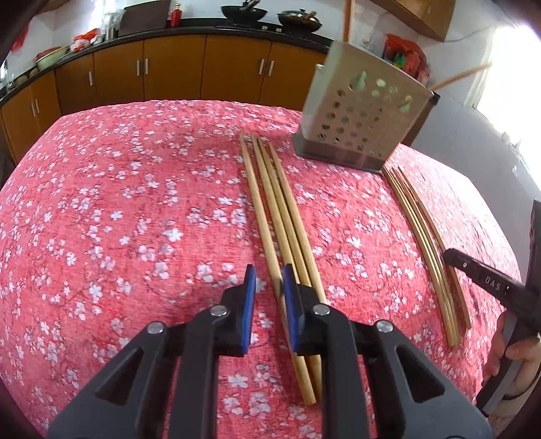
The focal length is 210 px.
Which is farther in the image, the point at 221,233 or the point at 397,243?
the point at 397,243

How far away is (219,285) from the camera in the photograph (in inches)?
4.82

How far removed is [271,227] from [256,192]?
3.5cm

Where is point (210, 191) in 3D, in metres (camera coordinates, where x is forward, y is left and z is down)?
(0.168, 0.049, -0.024)

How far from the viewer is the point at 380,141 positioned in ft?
0.699

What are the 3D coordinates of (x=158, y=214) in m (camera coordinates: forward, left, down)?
(0.143, 0.085, -0.004)

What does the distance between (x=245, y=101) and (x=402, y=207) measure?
4.049ft

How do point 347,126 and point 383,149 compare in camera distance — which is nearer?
point 347,126

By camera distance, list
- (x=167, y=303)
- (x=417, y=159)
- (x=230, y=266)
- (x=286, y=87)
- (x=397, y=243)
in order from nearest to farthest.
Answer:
(x=167, y=303) < (x=230, y=266) < (x=397, y=243) < (x=417, y=159) < (x=286, y=87)

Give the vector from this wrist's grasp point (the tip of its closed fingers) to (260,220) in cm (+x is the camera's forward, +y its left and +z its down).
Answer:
(2.6, 0.6, -3.5)

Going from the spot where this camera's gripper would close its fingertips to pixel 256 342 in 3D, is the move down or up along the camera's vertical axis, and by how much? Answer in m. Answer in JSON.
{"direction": "down", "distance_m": 0.036}

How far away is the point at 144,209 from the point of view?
142mm

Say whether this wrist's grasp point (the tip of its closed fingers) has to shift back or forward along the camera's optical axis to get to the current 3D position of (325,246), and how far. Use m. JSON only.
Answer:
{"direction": "forward", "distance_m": 0.029}

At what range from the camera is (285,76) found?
1.049 metres

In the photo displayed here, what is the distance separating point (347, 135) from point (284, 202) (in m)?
0.115

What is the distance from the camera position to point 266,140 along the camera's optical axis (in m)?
0.237

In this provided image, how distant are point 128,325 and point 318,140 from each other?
240 millimetres

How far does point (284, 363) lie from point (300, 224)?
102mm

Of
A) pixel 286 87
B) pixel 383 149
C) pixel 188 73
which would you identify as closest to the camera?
pixel 383 149

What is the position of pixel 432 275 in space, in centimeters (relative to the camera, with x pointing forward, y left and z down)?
(16.0, -16.9, 5.7)

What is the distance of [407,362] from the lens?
1.81 inches

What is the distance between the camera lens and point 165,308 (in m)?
0.104

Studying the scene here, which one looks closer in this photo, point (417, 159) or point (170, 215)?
point (170, 215)

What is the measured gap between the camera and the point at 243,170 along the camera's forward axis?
195 millimetres

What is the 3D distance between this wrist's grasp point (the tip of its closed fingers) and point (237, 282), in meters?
0.021

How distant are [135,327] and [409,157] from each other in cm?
49.4

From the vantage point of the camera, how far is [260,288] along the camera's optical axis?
0.128 meters
